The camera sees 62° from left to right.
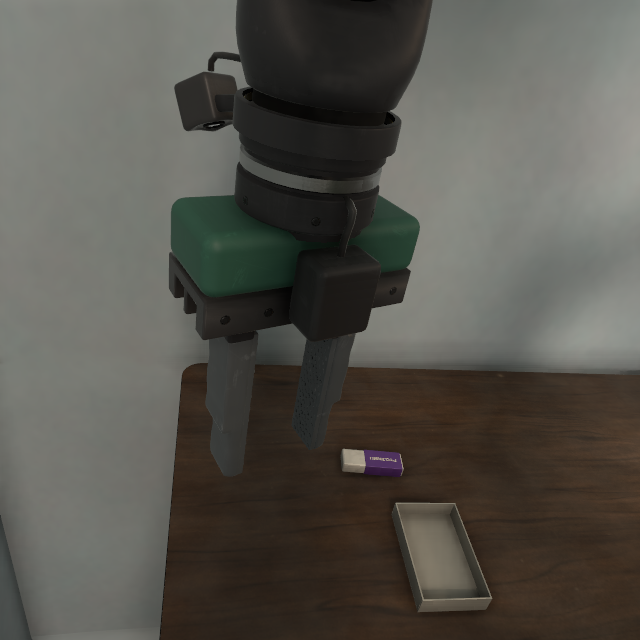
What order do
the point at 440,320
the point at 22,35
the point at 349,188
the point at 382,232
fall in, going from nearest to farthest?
1. the point at 349,188
2. the point at 382,232
3. the point at 22,35
4. the point at 440,320

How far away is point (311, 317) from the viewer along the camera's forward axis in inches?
8.86

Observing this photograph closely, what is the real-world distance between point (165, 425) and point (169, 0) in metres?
0.50

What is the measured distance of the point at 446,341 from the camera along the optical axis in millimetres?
714

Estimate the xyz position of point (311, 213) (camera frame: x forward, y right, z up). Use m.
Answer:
(0.214, -0.003, 0.043)

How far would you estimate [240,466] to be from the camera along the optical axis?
304 mm

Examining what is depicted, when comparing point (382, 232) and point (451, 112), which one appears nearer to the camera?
point (382, 232)

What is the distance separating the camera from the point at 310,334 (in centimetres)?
22.9

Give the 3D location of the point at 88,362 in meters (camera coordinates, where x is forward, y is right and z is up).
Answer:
(0.644, -0.278, -0.051)

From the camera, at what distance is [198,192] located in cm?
55.0

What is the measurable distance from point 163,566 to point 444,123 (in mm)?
801

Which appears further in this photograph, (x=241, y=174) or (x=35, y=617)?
(x=35, y=617)

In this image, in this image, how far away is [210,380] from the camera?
28.2 centimetres

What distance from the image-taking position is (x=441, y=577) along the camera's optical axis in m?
0.46

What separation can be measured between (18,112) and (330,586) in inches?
19.43

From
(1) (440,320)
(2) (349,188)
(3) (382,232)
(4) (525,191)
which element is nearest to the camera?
(2) (349,188)

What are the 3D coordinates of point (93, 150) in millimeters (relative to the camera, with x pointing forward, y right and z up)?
(511, -216, 162)

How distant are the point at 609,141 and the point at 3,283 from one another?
67.6 centimetres

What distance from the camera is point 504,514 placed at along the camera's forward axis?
52.4 centimetres

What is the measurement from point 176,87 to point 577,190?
1.672 ft

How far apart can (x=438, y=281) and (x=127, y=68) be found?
40.6cm

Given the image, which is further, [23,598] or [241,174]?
[23,598]

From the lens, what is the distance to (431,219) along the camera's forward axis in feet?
2.00
